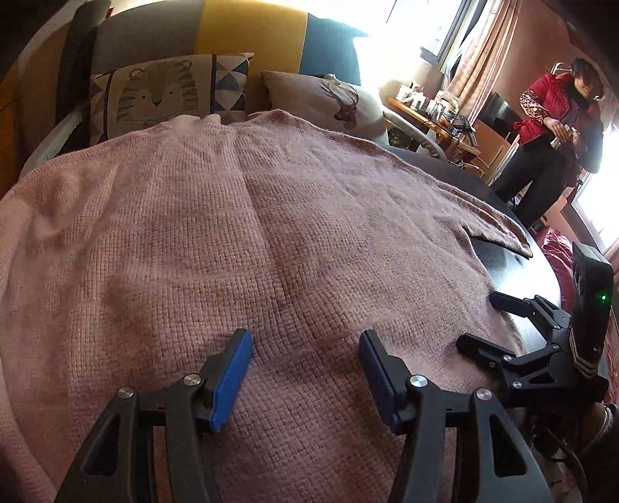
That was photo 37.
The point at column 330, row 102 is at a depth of 58.4 cm.
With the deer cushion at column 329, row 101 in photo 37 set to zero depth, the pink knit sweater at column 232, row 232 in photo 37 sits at -42.4 cm.
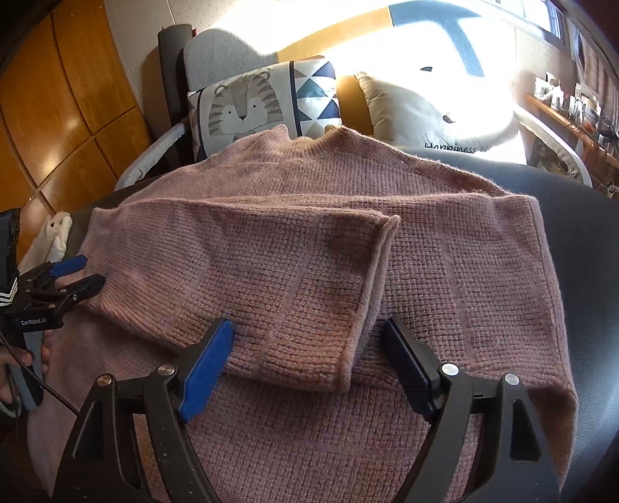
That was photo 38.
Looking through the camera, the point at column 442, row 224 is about 13.9 cm away.
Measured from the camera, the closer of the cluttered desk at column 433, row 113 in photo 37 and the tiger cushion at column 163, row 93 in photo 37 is the tiger cushion.
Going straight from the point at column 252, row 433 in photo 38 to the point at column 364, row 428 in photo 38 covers 5.4 cm.
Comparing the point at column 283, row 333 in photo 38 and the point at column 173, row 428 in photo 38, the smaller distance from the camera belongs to the point at column 173, row 428 in photo 38.
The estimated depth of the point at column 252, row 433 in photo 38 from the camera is 9.2 cm.
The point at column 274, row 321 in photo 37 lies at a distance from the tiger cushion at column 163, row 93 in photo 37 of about 67.9 cm.
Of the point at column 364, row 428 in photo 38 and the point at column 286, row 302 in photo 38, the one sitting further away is the point at column 286, row 302 in photo 38.
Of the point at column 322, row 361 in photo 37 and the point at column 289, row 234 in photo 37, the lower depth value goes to the point at column 322, row 361 in photo 37.
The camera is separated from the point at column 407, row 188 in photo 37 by 29.2 cm.
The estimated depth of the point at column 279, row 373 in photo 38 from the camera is 9.8 cm.
